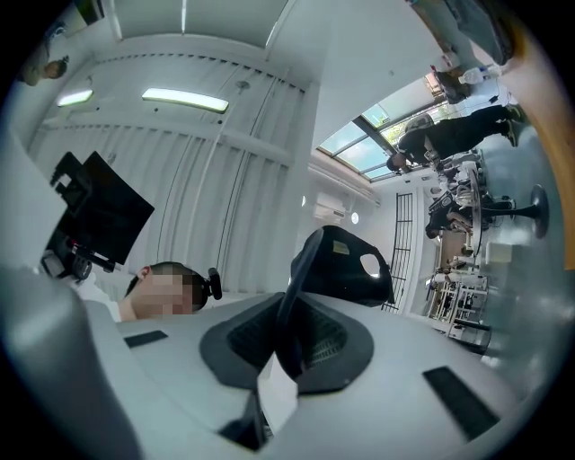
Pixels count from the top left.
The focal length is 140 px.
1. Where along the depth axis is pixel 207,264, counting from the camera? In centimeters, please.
Estimated at 151.8 cm.
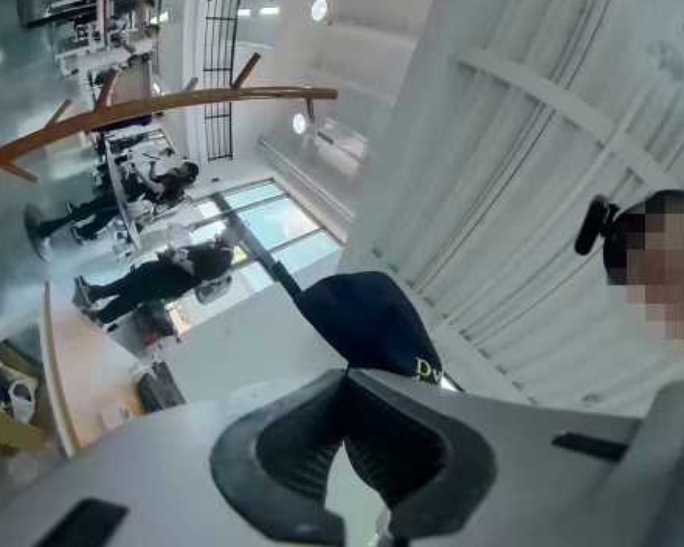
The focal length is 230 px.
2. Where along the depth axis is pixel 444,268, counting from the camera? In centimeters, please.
Estimated at 198.3 cm.
